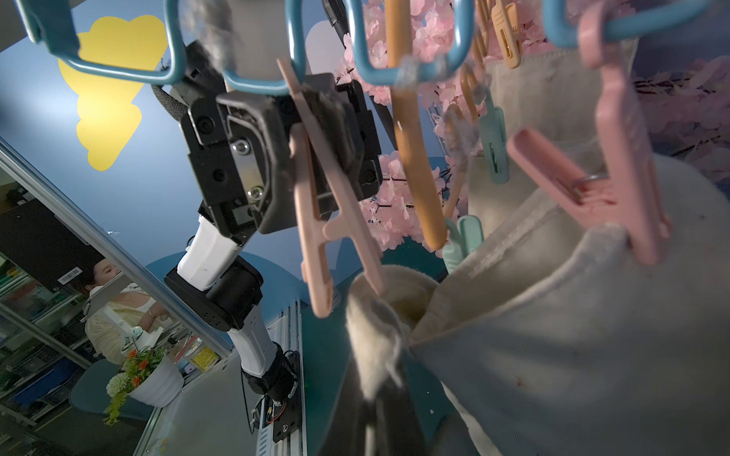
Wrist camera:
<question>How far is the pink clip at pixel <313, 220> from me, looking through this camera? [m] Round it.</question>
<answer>It's 0.09 meters away.</answer>
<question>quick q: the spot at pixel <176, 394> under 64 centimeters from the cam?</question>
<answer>no</answer>
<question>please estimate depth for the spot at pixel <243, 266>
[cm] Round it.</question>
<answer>The spot at pixel <243, 266> sits about 48 centimeters away.</answer>
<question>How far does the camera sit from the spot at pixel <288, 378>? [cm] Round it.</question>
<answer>That's 68 centimeters.</answer>
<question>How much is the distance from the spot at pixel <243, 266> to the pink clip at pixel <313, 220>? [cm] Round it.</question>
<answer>44 centimeters</answer>
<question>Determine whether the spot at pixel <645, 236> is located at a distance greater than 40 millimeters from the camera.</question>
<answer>yes</answer>
